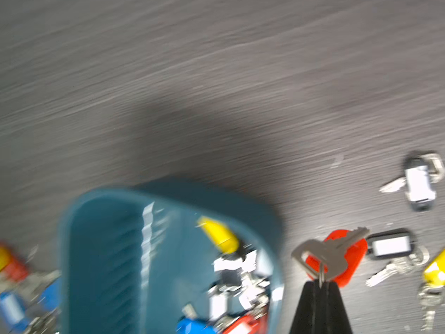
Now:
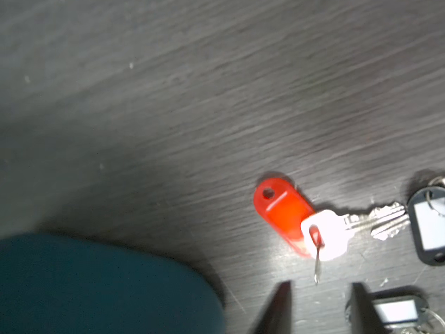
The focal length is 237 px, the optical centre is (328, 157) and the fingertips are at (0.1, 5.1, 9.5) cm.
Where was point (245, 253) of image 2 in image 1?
[303, 200]
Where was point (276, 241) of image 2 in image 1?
[324, 193]
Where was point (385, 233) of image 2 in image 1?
[389, 189]
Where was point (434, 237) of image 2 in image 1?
[419, 191]
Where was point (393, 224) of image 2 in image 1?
[395, 184]
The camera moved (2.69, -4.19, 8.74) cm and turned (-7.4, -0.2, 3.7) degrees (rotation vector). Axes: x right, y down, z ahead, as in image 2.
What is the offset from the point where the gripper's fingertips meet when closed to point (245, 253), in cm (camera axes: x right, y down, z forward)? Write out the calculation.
In image 1: (303, 200)
Lens distortion: small
Corrected for the turn = (303, 200) rotated by (7.4, 0.2, -3.7) degrees = (306, 170)
Parallax in y = 170 - 253 = -83 px
Pixels from centre = 170 - 157 = 13 px
Depth = (focal length × move down - pixels from centre × move ahead) / parallax = (237 × (-4.19) - 13 × 8.74) / (-83) = (-993.03 - 113.62) / (-83) = -1106.65 / (-83) = 13.3 cm
Right of the camera ≈ -4.7 cm
Down from the camera ≈ 5.1 cm
From the fingertips = (right, down, depth) - fingertips = (-4.7, 5.1, 13.3) - (0.1, 5.1, 9.5) = (-4.8, 0.0, 3.8) cm
Would the fingertips close on that exact spot? no
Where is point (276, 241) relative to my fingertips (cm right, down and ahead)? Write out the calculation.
In image 1: (324, 193)
Lens distortion: small
Corrected for the turn = (324, 193) rotated by (7.4, 0.2, -3.7) degrees = (326, 162)
Parallax in y = 162 - 241 = -79 px
Pixels from centre = 162 - 157 = 5 px
Depth = (focal length × move down - pixels from centre × move ahead) / parallax = (237 × (-4.19) - 5 × 8.74) / (-79) = (-993.03 - 43.7) / (-79) = -1036.73 / (-79) = 13.1 cm
Right of the camera ≈ -2.9 cm
Down from the camera ≈ 4.4 cm
From the fingertips = (right, down, depth) - fingertips = (-2.9, 4.4, 13.1) - (0.1, 5.1, 9.5) = (-3.0, -0.7, 3.6) cm
Would the fingertips close on that exact spot? no
